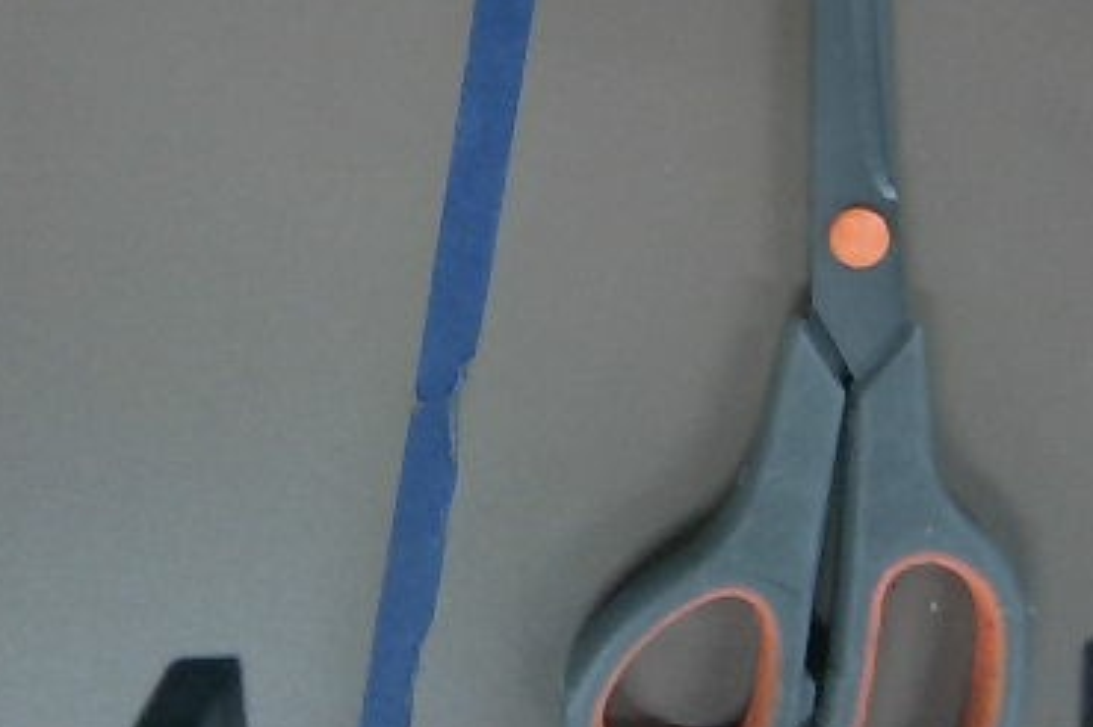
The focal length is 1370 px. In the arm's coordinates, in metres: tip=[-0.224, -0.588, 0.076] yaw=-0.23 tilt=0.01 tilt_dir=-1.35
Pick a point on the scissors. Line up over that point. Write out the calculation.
Scissors: at (837, 471)
Going straight down, the gripper lands at: (621, 456)
Error right in the image ≈ 0.036 m
Error up in the image ≈ -0.002 m
Image right, in the arm's axes = (cos(yaw), sin(yaw)) = (cos(-0.23), sin(-0.23)) = (0.974, -0.228)
Image up, in the arm's axes = (-sin(yaw), cos(yaw)) = (0.228, 0.974)
Move = error right × image right + error up × image up = 0.036 × (0.974, -0.228) + (-0.002) × (0.228, 0.974) = (0.035, -0.010) m
Goal = tip + move = (-0.224, -0.588) + (0.035, -0.010) = (-0.189, -0.598) m
Distance to move = √(0.035² + (-0.010)²) = 0.036 m
Lined up to begin with (within 0.02 m)? 0.036 ≥ 0.02, so no
